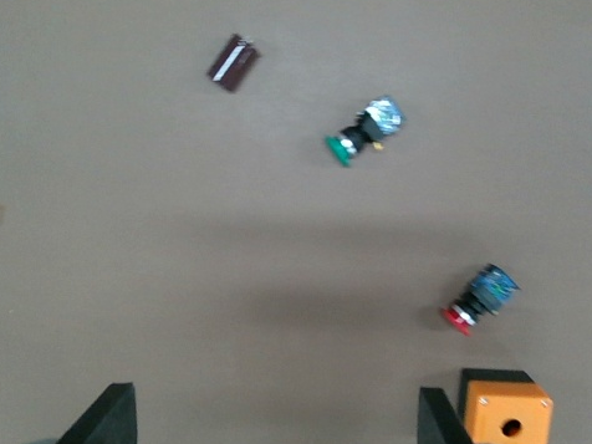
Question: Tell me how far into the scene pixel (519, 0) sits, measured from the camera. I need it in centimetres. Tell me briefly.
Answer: Along the camera's viewing axis, pixel (519, 0) is 47.9cm out.

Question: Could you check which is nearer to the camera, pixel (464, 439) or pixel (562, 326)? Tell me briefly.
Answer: Looking at pixel (464, 439) and pixel (562, 326), what sits nearer the lens is pixel (464, 439).

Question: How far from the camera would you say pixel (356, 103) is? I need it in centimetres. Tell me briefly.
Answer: From where the picture was taken, pixel (356, 103) is about 50.5cm away.

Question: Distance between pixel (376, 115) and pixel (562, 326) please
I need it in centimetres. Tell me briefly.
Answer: The distance from pixel (376, 115) to pixel (562, 326) is 32.1cm.

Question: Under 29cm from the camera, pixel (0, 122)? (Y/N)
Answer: N

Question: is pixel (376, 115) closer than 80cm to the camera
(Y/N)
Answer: Y

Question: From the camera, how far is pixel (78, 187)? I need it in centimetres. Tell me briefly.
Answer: The camera sees pixel (78, 187) at a depth of 53.6cm.

